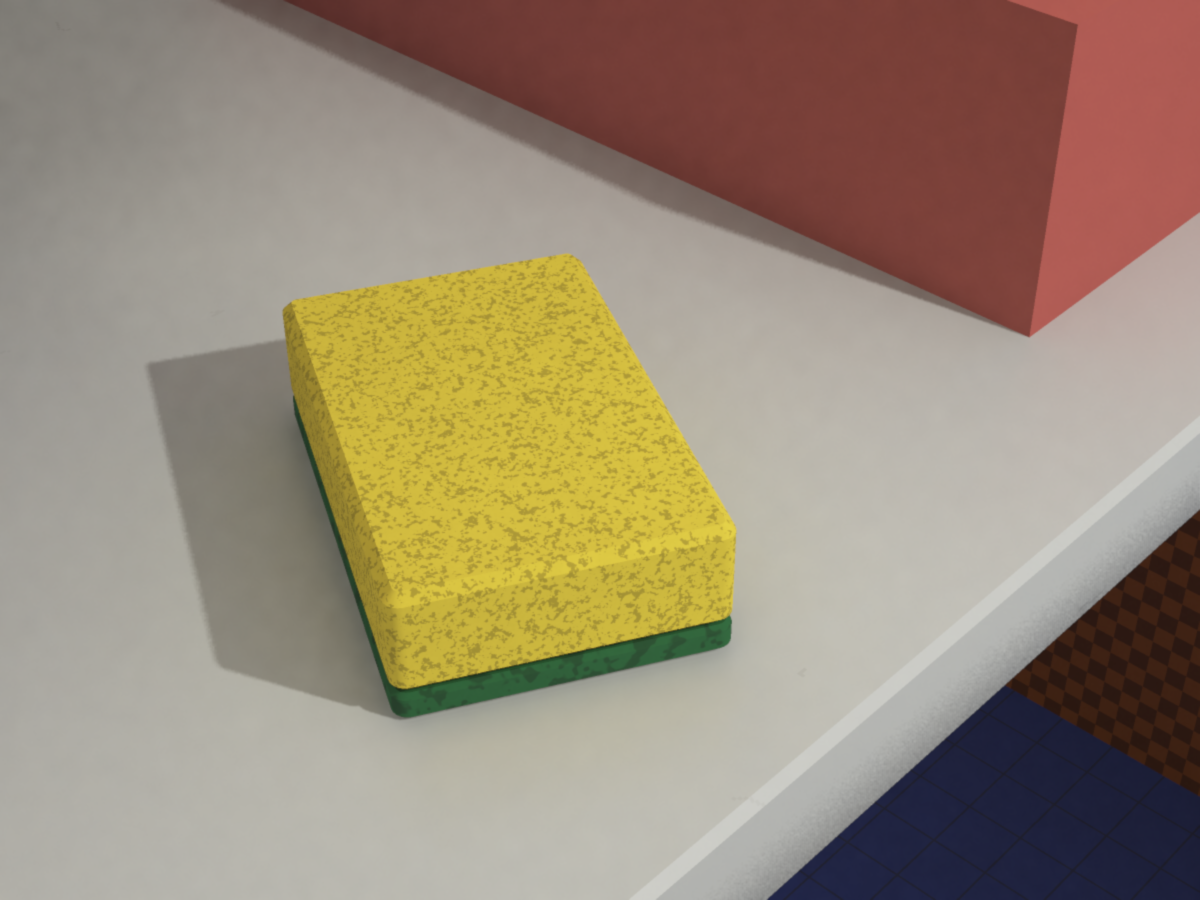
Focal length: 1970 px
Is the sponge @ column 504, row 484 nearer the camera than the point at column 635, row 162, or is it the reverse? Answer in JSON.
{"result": "sponge @ column 504, row 484"}
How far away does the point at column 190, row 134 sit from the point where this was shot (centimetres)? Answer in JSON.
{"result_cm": 51.3}
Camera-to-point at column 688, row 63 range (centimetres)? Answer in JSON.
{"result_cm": 47.3}
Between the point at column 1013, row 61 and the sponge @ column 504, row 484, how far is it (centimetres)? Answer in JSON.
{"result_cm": 14.5}
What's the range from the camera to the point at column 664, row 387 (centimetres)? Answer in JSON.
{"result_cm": 42.2}
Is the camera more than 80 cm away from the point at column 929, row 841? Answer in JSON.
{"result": true}
